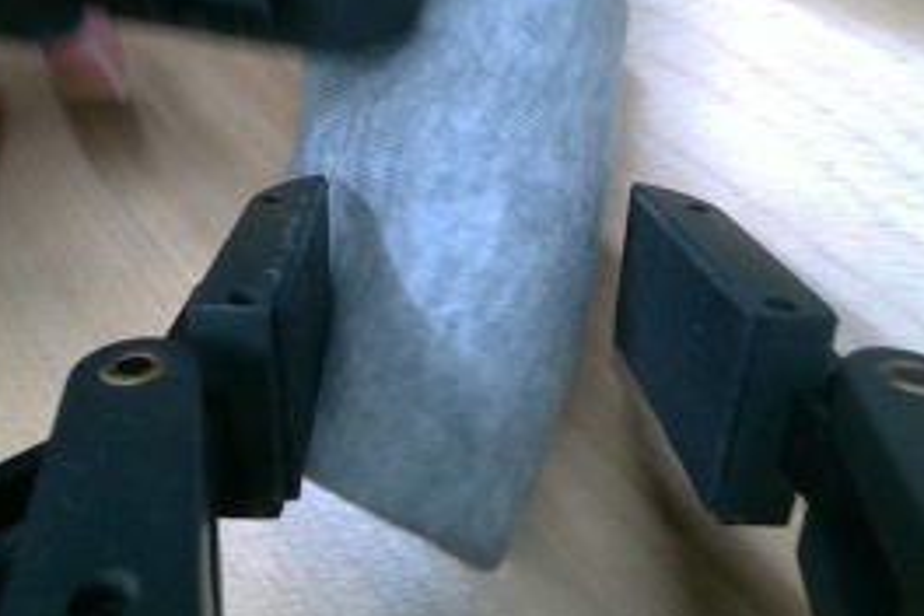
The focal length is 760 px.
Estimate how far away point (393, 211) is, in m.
0.09
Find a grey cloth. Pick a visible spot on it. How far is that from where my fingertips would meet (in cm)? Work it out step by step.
Where the fingertips would meet: at (475, 261), depth ≈ 11.2 cm
Grey cloth: at (456, 138), depth ≈ 8.7 cm
Ahead = object depth - fingertip depth = 8.7 - 11.2 = -2.5 cm
Right of the fingertips ≈ -0.4 cm
Down from the fingertips ≈ -1.5 cm
Distance = √(ahead² + right² + down²) = √((-2.5)² + (-0.4)² + (-1.5)²) = 2.9 cm
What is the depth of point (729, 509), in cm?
7.1
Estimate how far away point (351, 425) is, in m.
0.08
